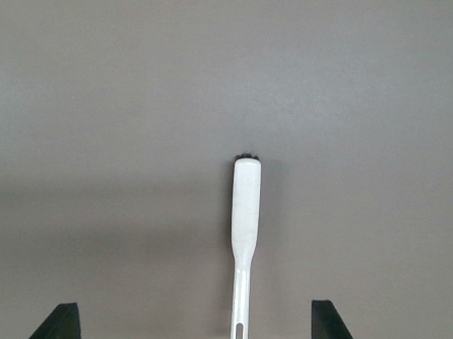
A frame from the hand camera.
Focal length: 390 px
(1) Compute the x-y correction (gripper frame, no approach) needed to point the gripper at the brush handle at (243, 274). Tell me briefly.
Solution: You'd move 4.6 centimeters to the right and 14.6 centimeters down.
